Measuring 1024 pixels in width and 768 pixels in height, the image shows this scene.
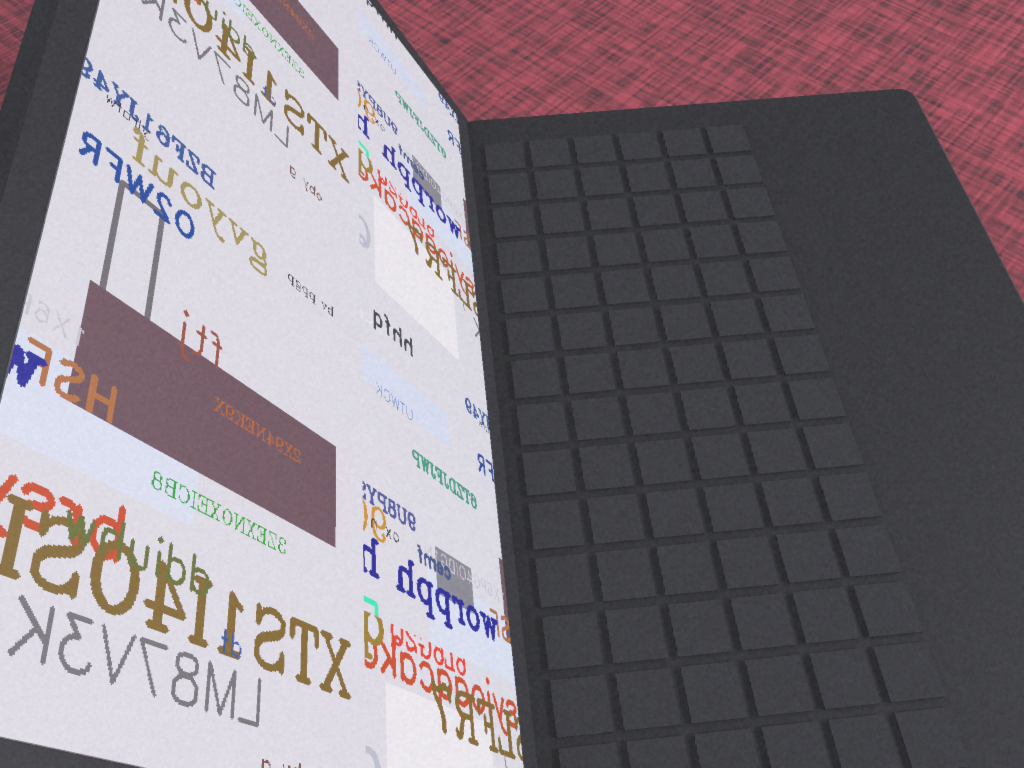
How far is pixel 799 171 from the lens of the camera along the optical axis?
394mm

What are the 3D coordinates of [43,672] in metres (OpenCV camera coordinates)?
(-0.066, 0.041, 0.135)

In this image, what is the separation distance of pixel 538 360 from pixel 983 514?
0.503 ft

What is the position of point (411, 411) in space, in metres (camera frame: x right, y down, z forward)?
(-0.028, 0.008, 0.268)

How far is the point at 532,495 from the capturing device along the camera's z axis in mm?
309

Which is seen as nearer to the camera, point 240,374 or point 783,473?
point 240,374

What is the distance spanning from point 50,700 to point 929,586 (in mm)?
247

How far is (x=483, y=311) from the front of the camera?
349 millimetres

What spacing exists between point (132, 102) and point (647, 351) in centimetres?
19.5

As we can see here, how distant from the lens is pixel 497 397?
1.087 ft

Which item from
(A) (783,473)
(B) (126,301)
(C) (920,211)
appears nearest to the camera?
(B) (126,301)

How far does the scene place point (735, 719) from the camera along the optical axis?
268mm

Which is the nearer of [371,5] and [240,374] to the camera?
[240,374]

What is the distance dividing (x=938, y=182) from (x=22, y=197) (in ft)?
1.13

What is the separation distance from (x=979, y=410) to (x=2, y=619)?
11.88 inches

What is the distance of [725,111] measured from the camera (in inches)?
16.35

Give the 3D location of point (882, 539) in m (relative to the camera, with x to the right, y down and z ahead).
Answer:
(0.116, 0.049, 0.298)

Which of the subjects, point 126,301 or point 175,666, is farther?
point 126,301

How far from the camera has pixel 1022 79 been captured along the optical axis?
444mm

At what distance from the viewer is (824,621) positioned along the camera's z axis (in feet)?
0.93

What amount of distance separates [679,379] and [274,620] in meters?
0.19

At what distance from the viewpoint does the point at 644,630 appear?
28.2 cm

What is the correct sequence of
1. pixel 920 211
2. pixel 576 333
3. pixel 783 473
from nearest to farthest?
pixel 783 473, pixel 576 333, pixel 920 211
